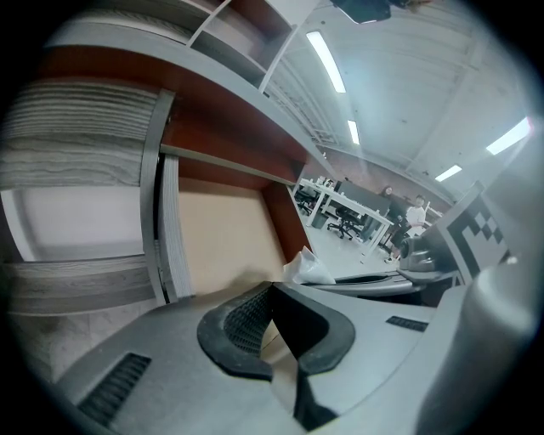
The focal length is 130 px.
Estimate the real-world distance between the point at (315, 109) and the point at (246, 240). Just about 4071mm.
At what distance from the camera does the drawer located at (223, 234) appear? The depth is 164mm.
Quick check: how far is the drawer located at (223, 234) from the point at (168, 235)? ~99mm
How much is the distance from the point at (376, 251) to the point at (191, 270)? That's roughly 3881mm.
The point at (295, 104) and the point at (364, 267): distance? About 4327mm.
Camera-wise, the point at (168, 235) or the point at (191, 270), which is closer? The point at (168, 235) is closest.
